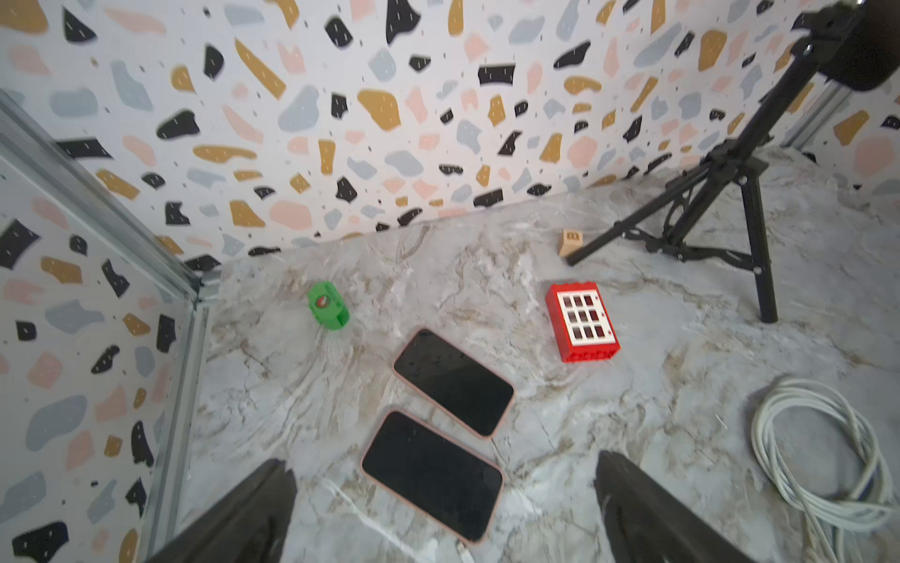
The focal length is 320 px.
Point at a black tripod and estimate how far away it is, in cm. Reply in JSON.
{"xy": [729, 165], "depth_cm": 36.7}
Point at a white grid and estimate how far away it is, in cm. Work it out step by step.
Location: (586, 319)
Opposite edges: (578, 290), (593, 345)
Apparent size = √((593 − 578)² + (345 − 290)²) = 57 px
Real size ≈ 7.3 cm
Depth = focal length × real size ÷ apparent size = 320 × 7.3 ÷ 57 = 41.0 cm
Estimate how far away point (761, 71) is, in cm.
53.4
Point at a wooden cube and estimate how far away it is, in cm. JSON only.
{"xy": [573, 239], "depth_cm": 48.7}
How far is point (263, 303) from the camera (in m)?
0.47
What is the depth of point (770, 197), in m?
0.57
